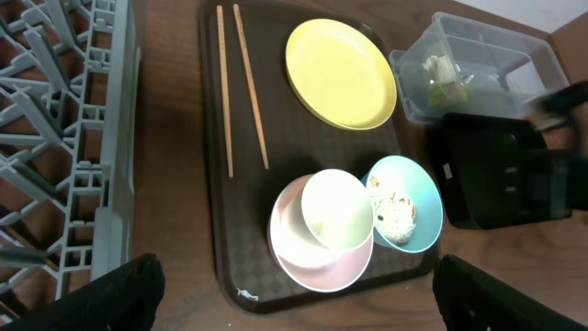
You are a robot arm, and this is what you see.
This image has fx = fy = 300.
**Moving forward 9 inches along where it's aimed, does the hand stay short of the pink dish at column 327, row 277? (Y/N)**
N

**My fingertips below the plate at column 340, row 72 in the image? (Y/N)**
Y.

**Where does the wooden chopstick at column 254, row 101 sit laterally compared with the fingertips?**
Close to 5.3 centimetres to the left.

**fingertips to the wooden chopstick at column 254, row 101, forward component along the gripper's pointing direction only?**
Roughly 30.1 centimetres.

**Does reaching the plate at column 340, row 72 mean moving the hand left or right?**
Right, judging by the image.

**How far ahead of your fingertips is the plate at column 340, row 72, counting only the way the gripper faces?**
The plate at column 340, row 72 is 39.7 centimetres ahead.

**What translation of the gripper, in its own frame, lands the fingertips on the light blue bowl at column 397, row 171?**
It's 13.8 centimetres to the right, 11.4 centimetres down and 29.3 centimetres forward in the gripper's frame.

